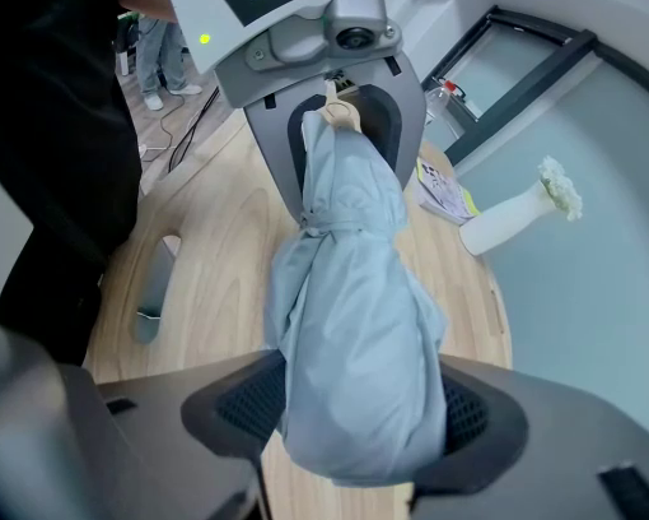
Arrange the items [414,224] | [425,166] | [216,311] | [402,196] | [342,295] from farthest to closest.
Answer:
1. [425,166]
2. [414,224]
3. [216,311]
4. [402,196]
5. [342,295]

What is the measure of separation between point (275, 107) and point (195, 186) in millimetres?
198

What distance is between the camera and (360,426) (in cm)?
6.2

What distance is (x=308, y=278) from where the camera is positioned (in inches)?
4.29

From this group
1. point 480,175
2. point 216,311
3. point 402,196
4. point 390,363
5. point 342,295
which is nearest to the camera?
point 390,363

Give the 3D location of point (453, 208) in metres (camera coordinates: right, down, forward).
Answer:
(0.347, -0.141, 0.436)

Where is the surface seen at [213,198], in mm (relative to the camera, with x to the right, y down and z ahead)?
(-148, -80, 232)

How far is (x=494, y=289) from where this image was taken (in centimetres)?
42.5

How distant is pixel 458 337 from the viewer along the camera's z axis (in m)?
0.299

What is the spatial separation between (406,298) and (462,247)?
45.7 cm

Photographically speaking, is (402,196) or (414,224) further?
(414,224)

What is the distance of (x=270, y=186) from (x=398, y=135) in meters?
0.212

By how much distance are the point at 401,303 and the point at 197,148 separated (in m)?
0.342

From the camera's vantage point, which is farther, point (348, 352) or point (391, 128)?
point (391, 128)

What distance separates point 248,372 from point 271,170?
0.384 feet

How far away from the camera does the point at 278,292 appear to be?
4.41 inches

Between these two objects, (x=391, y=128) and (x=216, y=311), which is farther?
(x=216, y=311)

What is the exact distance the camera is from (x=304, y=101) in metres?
0.091

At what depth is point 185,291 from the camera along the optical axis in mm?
185

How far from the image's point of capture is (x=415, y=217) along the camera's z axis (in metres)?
0.378

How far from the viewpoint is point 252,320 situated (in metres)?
0.201

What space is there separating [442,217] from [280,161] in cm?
45.4

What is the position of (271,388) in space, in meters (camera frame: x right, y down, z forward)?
(-0.029, 0.066, 0.089)
